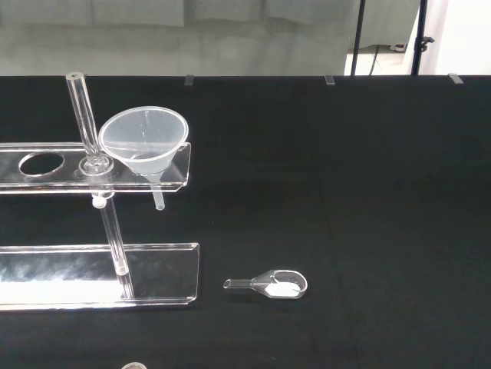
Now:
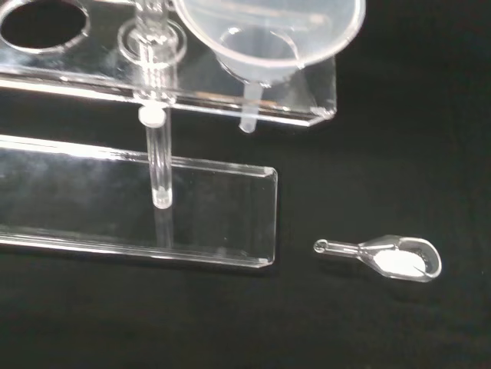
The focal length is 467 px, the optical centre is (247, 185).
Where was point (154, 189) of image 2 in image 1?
[115, 261]
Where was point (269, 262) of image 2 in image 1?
[193, 298]
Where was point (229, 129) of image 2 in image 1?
[169, 224]
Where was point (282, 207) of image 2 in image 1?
[204, 265]
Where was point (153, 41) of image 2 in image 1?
[96, 165]
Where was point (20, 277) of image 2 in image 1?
[30, 326]
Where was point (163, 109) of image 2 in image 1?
[106, 198]
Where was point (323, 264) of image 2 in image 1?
[232, 296]
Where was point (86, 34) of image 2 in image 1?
[62, 165]
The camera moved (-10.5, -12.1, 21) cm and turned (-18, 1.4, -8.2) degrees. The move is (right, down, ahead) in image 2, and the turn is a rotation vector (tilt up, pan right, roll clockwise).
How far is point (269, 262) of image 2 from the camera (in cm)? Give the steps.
In image 1: (193, 298)
Lens distortion: small
Corrected for the turn = (193, 298) rotated by (18, -1.4, 8.2) degrees = (178, 140)
Shift in y = 140 - 262 = -122 px
Pixels from centre = 140 - 185 = -45 px
Depth = (focal length * move down - pixels from centre * move ahead) / shift = (467 * (-12.1) - (-45) * 21) / (-122) = (-5650.7 - (-945)) / (-122) = -4705.7 / (-122) = 38.6 cm
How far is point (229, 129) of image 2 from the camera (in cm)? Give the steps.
In image 1: (169, 224)
Lens distortion: small
Corrected for the turn = (169, 224) rotated by (18, -1.4, 8.2) degrees = (161, 63)
Shift in x = 161 - 229 = -68 px
Pixels from centre = 161 - 247 = -86 px
Depth = (focal length * move right - pixels from centre * move ahead) / shift = (467 * (-10.5) - (-86) * 21) / (-68) = (-4903.5 - (-1806)) / (-68) = -3097.5 / (-68) = 45.6 cm
